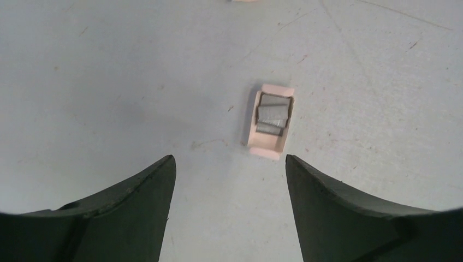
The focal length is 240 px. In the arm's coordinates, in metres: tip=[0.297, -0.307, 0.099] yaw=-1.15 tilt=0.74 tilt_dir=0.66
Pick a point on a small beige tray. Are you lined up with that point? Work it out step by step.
Small beige tray: pixel (266, 144)
Spot straight below the gripper: (250, 135)
Offset right in the picture ~ 0.016 m
Offset up in the picture ~ -0.009 m
Picture right, in the arm's axes = (cos(yaw), sin(yaw)) = (cos(-1.15), sin(-1.15)) = (0.408, -0.913)
Picture up, in the arm's axes = (-sin(yaw), cos(yaw)) = (0.913, 0.408)
Move = offset right * picture right + offset up * picture up = 0.016 * (0.408, -0.913) + (-0.009) * (0.913, 0.408) = (-0.002, -0.018) m
Target = tip + move = (0.297, -0.307) + (-0.002, -0.018) = (0.295, -0.325) m
Distance to move = sqrt((-0.002)**2 + (-0.018)**2) = 0.018 m
Lined up (within 0.02 m)? 0.018 < 0.02, so yes
